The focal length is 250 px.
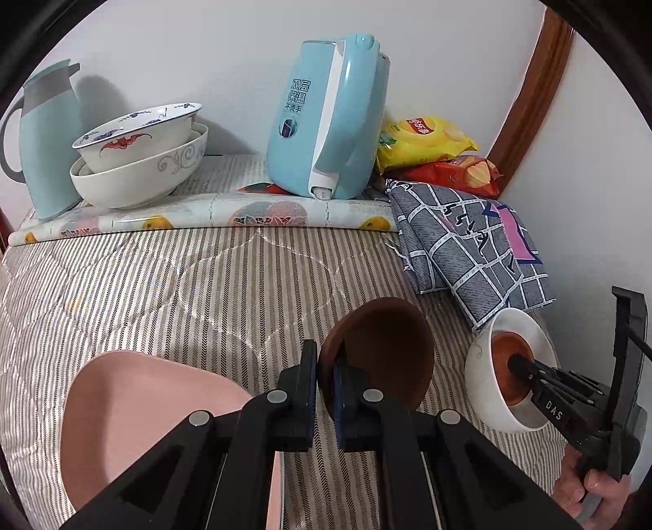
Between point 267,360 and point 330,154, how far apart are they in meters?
0.188

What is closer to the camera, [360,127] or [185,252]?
[360,127]

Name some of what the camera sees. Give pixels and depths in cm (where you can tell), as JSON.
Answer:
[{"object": "blue kettle", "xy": [326, 118]}, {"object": "striped bedcover", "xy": [183, 285], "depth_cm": 20.5}, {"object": "dark brown saucer", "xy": [383, 351], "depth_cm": 12.7}, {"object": "pink plate", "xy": [135, 412], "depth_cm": 11.9}]

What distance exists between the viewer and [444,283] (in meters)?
0.253

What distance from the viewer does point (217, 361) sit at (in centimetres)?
17.4

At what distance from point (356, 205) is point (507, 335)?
0.704 feet

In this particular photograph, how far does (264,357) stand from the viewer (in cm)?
18.5

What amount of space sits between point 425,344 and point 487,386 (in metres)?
0.093

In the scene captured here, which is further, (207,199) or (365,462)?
(207,199)

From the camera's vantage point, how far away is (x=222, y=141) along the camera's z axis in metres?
0.342

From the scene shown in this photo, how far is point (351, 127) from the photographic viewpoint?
18.1 cm

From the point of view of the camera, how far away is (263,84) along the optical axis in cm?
28.4

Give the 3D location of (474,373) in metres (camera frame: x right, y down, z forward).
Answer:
(0.126, 0.074, 0.170)

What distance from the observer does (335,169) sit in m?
0.244

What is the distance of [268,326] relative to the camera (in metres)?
0.201

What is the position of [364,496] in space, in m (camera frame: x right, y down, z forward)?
(0.030, 0.155, 0.131)

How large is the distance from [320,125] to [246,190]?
132 millimetres

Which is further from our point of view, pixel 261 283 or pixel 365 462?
pixel 261 283
